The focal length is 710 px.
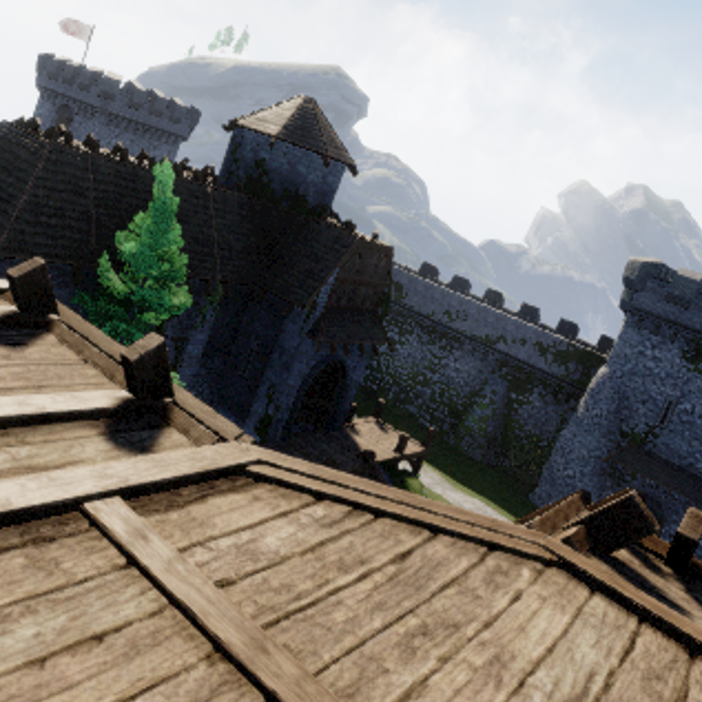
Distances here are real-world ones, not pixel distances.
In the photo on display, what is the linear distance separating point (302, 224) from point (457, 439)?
92.9 feet

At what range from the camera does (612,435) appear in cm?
4735

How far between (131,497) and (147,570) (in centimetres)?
63

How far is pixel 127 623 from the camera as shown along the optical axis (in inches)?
119

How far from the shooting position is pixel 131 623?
299 centimetres

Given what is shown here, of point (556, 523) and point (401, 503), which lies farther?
point (556, 523)

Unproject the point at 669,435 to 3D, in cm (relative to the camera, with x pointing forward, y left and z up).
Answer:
(4606, -1849, -446)

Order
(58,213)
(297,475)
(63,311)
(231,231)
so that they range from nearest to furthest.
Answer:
(297,475), (63,311), (58,213), (231,231)

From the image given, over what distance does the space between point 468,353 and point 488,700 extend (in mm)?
52333

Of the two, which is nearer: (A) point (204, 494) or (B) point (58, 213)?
(A) point (204, 494)

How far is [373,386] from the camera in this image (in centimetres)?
5932

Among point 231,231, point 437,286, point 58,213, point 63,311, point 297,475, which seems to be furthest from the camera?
point 437,286

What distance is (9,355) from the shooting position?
4.88 metres

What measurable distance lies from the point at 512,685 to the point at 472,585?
31.3 inches

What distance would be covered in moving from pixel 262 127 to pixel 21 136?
1116 cm

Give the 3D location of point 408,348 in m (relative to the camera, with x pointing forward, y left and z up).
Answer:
(57.68, -4.22, 0.60)

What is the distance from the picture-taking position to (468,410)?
178 ft

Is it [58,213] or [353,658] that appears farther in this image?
[58,213]

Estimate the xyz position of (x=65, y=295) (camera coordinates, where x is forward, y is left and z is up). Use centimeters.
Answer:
(2150, 910, 180)

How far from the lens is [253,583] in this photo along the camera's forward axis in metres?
3.62

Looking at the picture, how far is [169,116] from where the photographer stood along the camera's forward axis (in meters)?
60.8

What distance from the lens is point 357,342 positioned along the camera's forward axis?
1205 inches

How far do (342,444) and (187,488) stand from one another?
1131 inches
